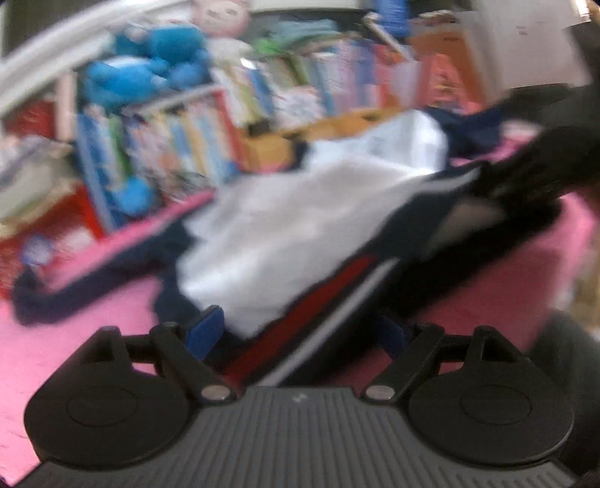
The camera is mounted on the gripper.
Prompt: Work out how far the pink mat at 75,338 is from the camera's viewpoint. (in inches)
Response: I'd say 8.7 in.

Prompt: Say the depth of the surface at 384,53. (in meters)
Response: Close to 0.679 m.

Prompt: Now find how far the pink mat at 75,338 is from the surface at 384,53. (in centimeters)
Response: I get 95.9 cm.

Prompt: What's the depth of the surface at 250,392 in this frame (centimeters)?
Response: Estimated at 6.1 cm.

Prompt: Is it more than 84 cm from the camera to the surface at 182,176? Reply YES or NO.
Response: NO

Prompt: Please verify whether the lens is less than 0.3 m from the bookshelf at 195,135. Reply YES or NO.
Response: NO

